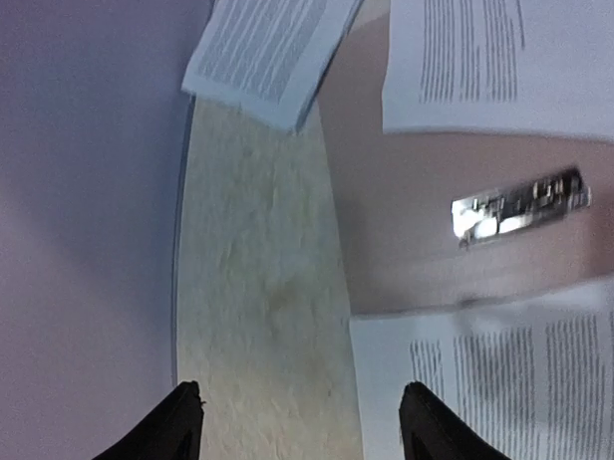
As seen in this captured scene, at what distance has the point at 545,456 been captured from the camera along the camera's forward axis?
164 millimetres

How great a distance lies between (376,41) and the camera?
285mm

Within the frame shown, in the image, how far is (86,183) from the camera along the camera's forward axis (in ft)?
1.28

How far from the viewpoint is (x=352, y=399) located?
10.76 inches

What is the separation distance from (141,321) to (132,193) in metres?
0.19

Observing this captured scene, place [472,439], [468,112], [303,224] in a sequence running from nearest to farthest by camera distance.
[472,439] → [468,112] → [303,224]

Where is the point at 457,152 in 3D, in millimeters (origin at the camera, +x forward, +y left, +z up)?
(234, -113, 58)

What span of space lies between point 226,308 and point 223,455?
21.5cm

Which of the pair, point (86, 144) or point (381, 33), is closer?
point (381, 33)

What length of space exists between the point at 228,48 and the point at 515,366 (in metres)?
0.51

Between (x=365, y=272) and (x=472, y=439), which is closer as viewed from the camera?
(x=472, y=439)

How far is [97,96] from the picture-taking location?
1.287 ft

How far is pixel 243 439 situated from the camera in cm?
35.8

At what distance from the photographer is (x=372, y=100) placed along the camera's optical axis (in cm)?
28.6

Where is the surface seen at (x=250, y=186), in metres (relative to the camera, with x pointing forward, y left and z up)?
(0.379, 0.064, 0.049)

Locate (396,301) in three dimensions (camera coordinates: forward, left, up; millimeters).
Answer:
(257, -70, -56)

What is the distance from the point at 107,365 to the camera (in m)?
0.40

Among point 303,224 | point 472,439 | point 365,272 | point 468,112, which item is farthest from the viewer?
point 303,224

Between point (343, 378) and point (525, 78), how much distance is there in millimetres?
289

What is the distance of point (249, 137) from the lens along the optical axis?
1.276 feet

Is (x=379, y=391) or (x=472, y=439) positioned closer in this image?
(x=472, y=439)

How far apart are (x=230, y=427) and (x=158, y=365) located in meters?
0.17

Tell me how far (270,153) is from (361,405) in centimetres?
27.0
